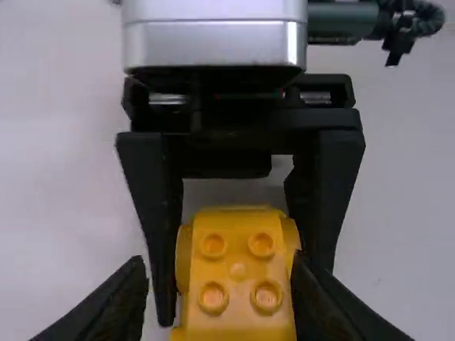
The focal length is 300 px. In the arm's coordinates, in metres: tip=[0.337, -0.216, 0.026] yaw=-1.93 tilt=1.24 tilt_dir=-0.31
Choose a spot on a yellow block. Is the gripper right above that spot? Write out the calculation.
Yellow block: at (238, 267)
Spot straight below the gripper: (222, 281)
Offset right in the picture ~ 0.006 m
Offset up in the picture ~ 0.004 m
Picture right, in the arm's axes = (cos(yaw), sin(yaw)) = (cos(-1.93), sin(-1.93)) = (-0.352, -0.936)
Picture up, in the arm's axes = (-sin(yaw), cos(yaw)) = (0.936, -0.352)
Move = offset right * picture right + offset up * picture up = 0.006 * (-0.352, -0.936) + 0.004 * (0.936, -0.352) = (0.002, -0.007) m
New position = tip + move = (0.337, -0.216) + (0.002, -0.007) = (0.339, -0.223) m
Distance to move = sqrt(0.002**2 + (-0.007)**2) = 0.007 m
Lined up (within 0.02 m)? 0.007 < 0.02, so yes
